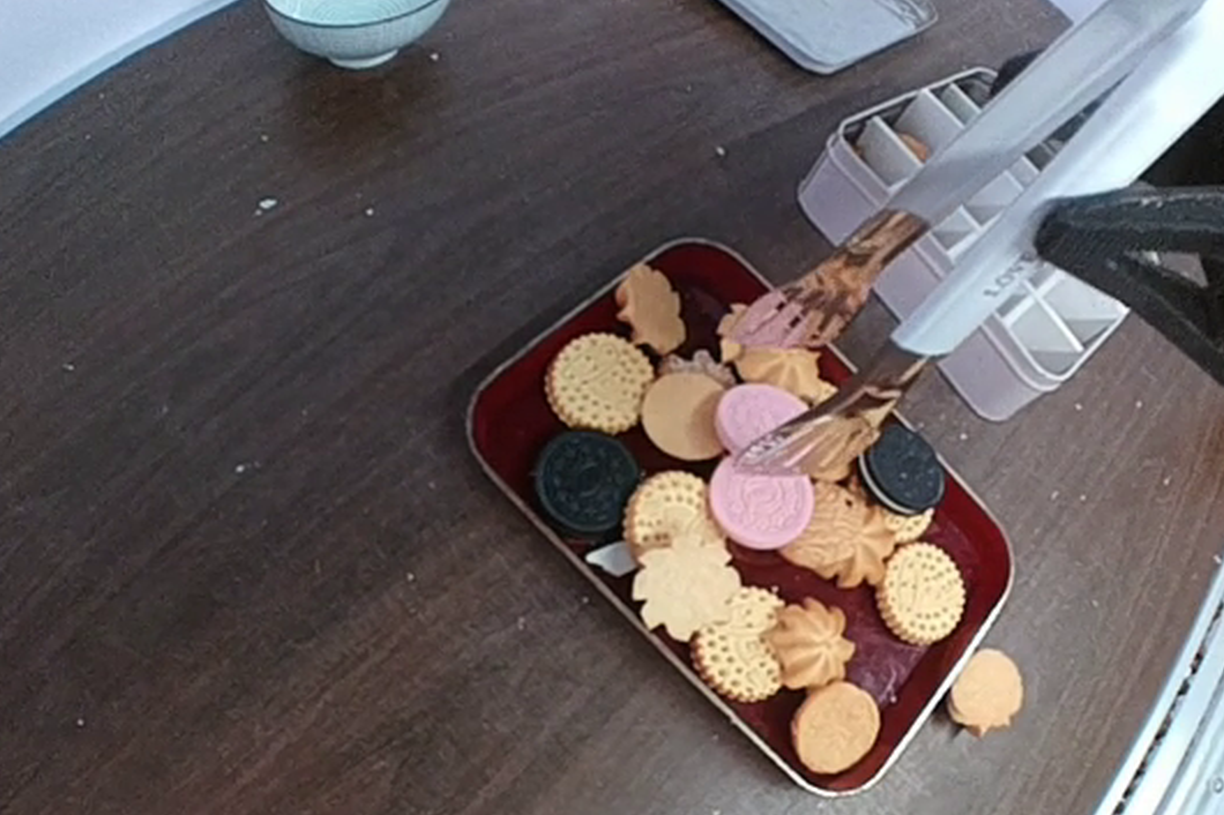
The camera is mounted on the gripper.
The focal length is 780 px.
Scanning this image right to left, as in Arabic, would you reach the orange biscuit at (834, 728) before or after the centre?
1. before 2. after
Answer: 1. before
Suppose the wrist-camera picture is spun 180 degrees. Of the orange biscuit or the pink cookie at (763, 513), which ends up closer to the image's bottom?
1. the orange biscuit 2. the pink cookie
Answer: 2. the pink cookie
